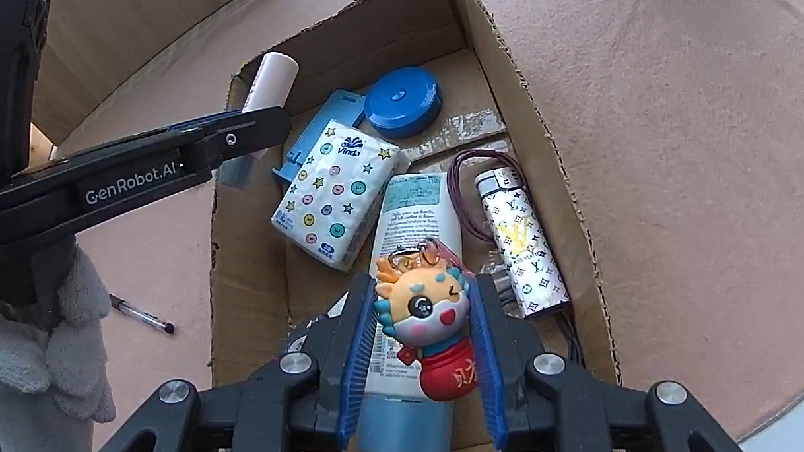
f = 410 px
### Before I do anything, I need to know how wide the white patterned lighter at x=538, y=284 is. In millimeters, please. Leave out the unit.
23

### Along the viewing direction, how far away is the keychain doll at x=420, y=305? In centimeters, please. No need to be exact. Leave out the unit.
11

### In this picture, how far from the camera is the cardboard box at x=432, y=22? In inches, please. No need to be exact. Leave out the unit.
10

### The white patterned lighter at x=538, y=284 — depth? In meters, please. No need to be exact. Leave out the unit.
0.17

